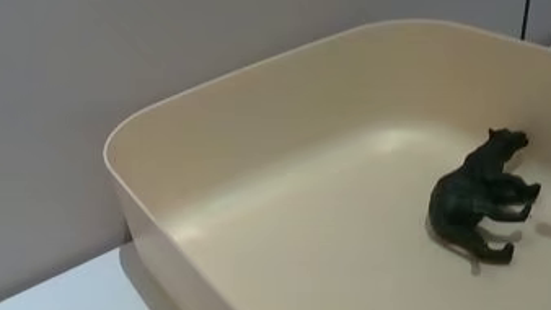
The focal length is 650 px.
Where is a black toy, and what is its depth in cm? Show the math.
Position in the image: (478, 193)
Edge pixels: (449, 175), (530, 209)
Size in pixels = sqrt((530 - 449)^2 + (209 - 175)^2) = 88 px
True size: about 4.7 cm
Distance = focal length * true size / size in pixels = 650 * 4.7 / 88 = 34.7 cm
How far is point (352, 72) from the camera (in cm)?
42.2
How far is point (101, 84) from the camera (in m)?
0.35
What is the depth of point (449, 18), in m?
0.47
